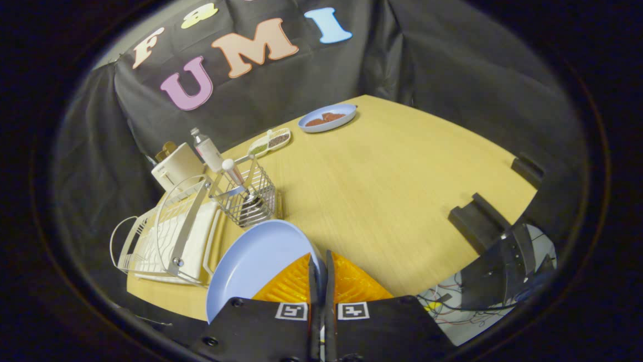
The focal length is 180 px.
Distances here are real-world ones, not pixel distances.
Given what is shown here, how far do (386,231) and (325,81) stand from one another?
813 millimetres

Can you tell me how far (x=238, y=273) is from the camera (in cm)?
20.1

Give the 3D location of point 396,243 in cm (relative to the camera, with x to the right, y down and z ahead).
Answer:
(9.7, 9.2, 20.8)

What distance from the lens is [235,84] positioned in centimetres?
69.3

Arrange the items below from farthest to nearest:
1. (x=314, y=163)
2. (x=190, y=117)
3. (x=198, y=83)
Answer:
1. (x=190, y=117)
2. (x=198, y=83)
3. (x=314, y=163)

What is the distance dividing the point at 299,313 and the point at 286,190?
12.69 inches

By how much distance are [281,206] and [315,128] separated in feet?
0.955

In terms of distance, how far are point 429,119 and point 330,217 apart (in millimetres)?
377

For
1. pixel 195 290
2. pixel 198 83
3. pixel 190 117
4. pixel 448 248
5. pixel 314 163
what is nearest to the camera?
pixel 448 248

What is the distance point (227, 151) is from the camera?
722 millimetres

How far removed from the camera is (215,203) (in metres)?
0.366

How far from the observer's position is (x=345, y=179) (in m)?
0.334

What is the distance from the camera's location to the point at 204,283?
20.3cm

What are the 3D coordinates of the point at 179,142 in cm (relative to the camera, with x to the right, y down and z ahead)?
(-83.4, -26.3, 79.9)

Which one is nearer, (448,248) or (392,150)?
(448,248)

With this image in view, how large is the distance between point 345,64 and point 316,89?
20.7 cm

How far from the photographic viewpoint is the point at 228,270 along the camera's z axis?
0.671 feet

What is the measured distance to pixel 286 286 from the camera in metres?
0.090

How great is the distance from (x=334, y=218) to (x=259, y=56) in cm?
88.1

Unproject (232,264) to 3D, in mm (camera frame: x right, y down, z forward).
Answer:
(-129, 137, 212)

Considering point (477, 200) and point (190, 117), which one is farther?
point (190, 117)

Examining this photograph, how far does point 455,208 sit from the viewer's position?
0.604 ft

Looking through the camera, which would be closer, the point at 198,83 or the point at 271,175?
the point at 271,175
